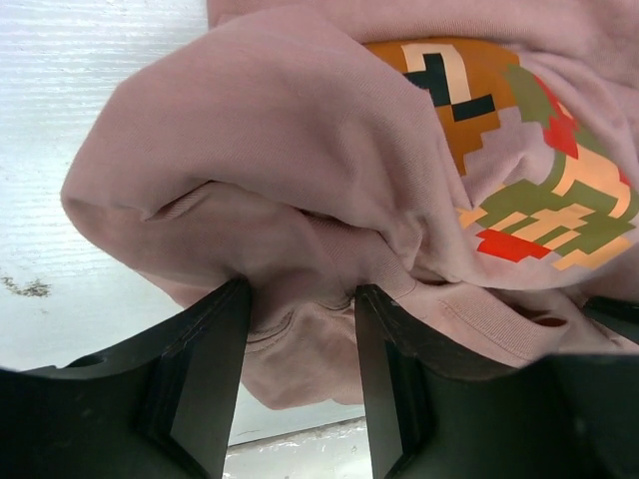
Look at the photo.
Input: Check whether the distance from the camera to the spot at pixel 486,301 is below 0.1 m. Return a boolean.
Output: false
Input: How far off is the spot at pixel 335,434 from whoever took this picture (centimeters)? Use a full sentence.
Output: The z-distance from the camera to the spot at pixel 335,434 is 28.2 cm.
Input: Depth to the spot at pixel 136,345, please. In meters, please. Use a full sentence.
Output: The estimated depth of the spot at pixel 136,345 from the camera is 0.083 m.
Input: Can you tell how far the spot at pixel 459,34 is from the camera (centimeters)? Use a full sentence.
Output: The distance from the camera to the spot at pixel 459,34 is 15.2 cm.
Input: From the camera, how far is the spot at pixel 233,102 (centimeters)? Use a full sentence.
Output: The spot at pixel 233,102 has a depth from the camera of 11.1 cm.
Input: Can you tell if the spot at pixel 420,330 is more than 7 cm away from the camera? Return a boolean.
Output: true
